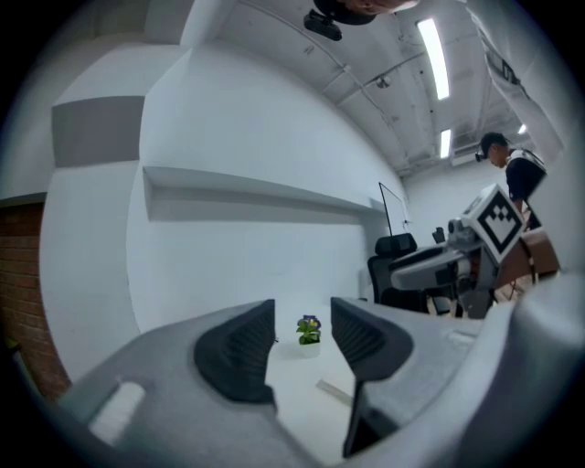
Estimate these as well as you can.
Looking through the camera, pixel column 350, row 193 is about 1012 mm away.
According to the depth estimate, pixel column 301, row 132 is 790 mm from the camera.
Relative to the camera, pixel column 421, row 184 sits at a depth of 3080 mm.
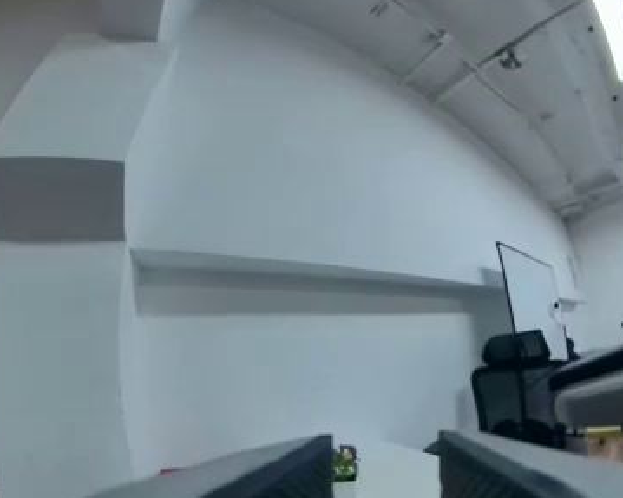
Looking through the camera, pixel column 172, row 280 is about 818 mm away.
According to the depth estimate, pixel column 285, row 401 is 788 mm from the camera.
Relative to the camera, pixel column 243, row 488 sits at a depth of 51 mm.
